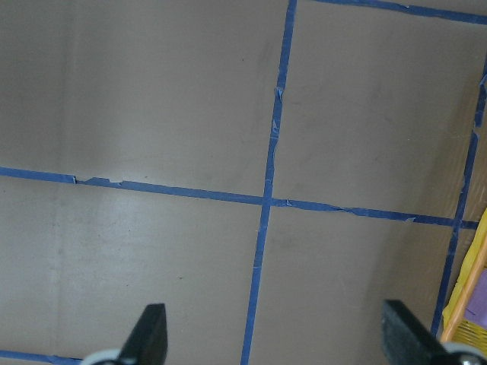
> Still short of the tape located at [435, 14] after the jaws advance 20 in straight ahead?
No
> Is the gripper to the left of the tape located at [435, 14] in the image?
Yes
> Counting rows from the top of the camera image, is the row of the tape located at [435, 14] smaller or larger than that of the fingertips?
Smaller
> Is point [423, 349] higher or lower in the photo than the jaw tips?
Lower
